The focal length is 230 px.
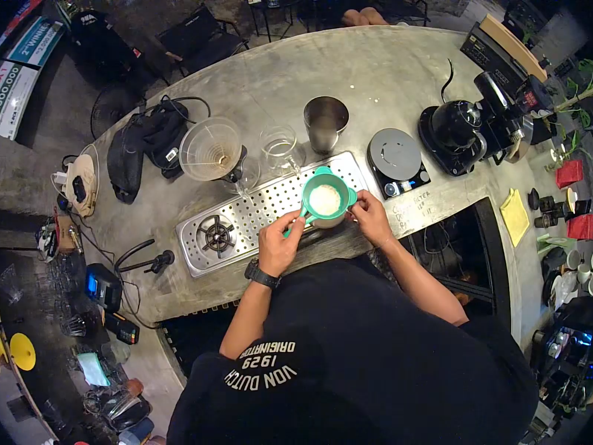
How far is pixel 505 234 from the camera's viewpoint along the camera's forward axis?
0.522 metres

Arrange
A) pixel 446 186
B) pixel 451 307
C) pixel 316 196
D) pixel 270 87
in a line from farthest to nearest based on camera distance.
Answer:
pixel 270 87 → pixel 446 186 → pixel 316 196 → pixel 451 307

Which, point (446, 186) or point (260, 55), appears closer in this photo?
point (446, 186)

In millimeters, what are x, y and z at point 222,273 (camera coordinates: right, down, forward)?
(-195, 132, 567)

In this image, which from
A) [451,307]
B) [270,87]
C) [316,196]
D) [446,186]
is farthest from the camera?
[270,87]

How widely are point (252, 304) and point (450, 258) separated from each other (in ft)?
4.756

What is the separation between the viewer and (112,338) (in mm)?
563

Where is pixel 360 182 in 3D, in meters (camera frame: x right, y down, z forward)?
(0.164, -0.104, 0.561)

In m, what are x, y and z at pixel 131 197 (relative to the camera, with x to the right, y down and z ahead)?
(-0.543, -0.087, 0.604)

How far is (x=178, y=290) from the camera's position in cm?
57.7

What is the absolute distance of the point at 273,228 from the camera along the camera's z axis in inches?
15.41

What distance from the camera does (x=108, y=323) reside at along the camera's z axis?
574 millimetres

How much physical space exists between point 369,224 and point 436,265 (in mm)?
1296

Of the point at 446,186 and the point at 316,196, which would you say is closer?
the point at 316,196

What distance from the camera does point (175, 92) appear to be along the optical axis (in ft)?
2.046

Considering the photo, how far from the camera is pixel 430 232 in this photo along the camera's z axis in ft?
4.260

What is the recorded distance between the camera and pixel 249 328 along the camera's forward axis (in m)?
0.374

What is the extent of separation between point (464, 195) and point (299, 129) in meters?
0.520

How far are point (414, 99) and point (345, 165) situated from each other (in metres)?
0.346

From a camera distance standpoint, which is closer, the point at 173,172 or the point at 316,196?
the point at 316,196

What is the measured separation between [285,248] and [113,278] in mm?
644

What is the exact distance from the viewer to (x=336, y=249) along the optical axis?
557mm

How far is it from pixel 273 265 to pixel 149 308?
0.510m
